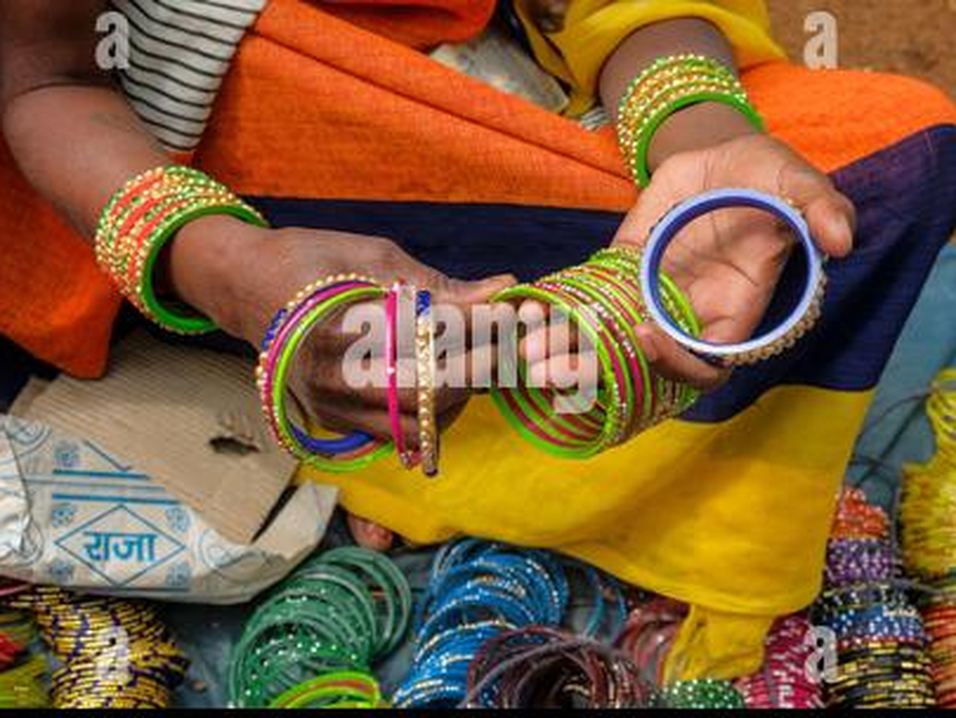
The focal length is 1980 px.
Figure out whether the blue bangle at [758, 341] or pixel [67, 428] is nearer the camera. Tell me briefly.
The blue bangle at [758, 341], it seems.
Tell me how far into the scene pixel [562, 480] sits, measured from the camera. Measure in inches. Tell me briefly.
Roughly 38.9 in from the viewpoint.
Does the gap between the lens and pixel [175, 627] exceed 20 in?
yes
More than 100 in between the camera and pixel [97, 388]?
no
Compute the norm of the vector from pixel [562, 480] to the blue bangle at [758, 341]. Measure in inches. Answer in a sentence.
It comes to 10.7 in.
Estimate how far pixel [175, 627] lies from pixel [97, 388] in the physical scene. Measure in inches. Tell me briefly.
About 5.3 in, straight-line.
